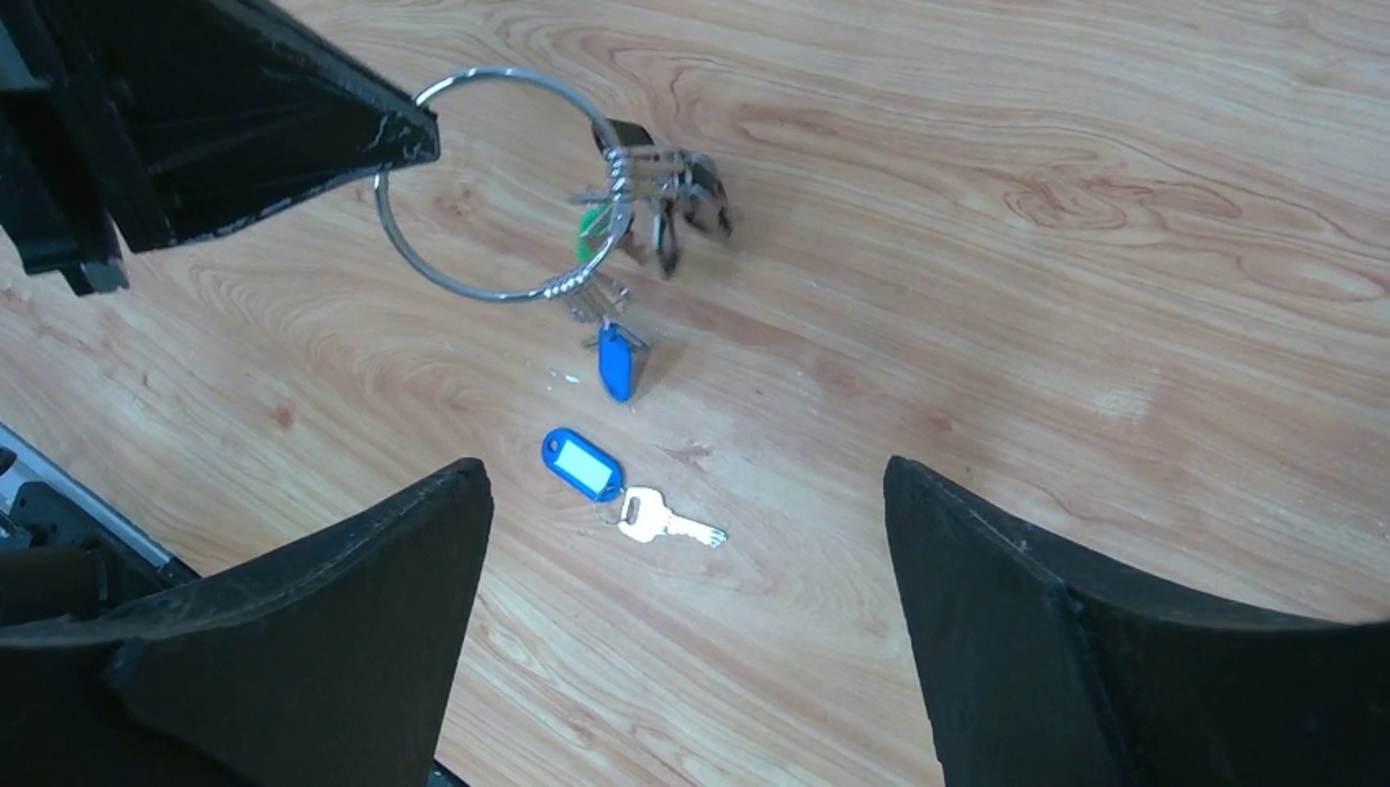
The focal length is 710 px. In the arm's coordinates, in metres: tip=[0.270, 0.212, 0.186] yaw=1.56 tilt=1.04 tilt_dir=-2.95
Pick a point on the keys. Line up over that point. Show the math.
Keys: pixel (658, 205)
Where the gripper would land: (810, 478)
Gap right in the image ~ -0.040 m
Gap up in the image ~ 0.102 m
Image right, in the arm's axes = (cos(yaw), sin(yaw)) = (cos(1.56), sin(1.56)) = (0.011, 1.000)
Image up, in the arm's axes = (-sin(yaw), cos(yaw)) = (-1.000, 0.011)
Move = gap right * image right + gap up * image up = -0.040 * (0.011, 1.000) + 0.102 * (-1.000, 0.011) = (-0.102, -0.039) m
New position = tip + move = (0.270, 0.212) + (-0.102, -0.039) = (0.168, 0.173) m
Length of the move = sqrt((-0.102)**2 + (-0.039)**2) = 0.109 m
Lined up to begin with (within 0.02 m)? 0.109 >= 0.02, so no
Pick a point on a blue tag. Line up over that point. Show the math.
Blue tag: pixel (620, 361)
Where the gripper would land: (810, 478)
Gap right in the image ~ -0.084 m
Gap up in the image ~ 0.054 m
Image right, in the arm's axes = (cos(yaw), sin(yaw)) = (cos(1.56), sin(1.56)) = (0.011, 1.000)
Image up, in the arm's axes = (-sin(yaw), cos(yaw)) = (-1.000, 0.011)
Move = gap right * image right + gap up * image up = -0.084 * (0.011, 1.000) + 0.054 * (-1.000, 0.011) = (-0.055, -0.083) m
New position = tip + move = (0.270, 0.212) + (-0.055, -0.083) = (0.215, 0.129) m
Length of the move = sqrt((-0.055)**2 + (-0.083)**2) = 0.100 m
Lined up to begin with (within 0.02 m)? 0.100 >= 0.02, so no
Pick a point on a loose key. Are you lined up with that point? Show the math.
Loose key: pixel (671, 520)
Where the gripper would land: (810, 478)
Gap right in the image ~ -0.066 m
Gap up in the image ~ -0.019 m
Image right, in the arm's axes = (cos(yaw), sin(yaw)) = (cos(1.56), sin(1.56)) = (0.011, 1.000)
Image up, in the arm's axes = (-sin(yaw), cos(yaw)) = (-1.000, 0.011)
Move = gap right * image right + gap up * image up = -0.066 * (0.011, 1.000) + (-0.019) * (-1.000, 0.011) = (0.018, -0.066) m
New position = tip + move = (0.270, 0.212) + (0.018, -0.066) = (0.288, 0.146) m
Length of the move = sqrt(0.018**2 + (-0.066)**2) = 0.068 m
Lined up (within 0.02 m)? 0.068 >= 0.02, so no
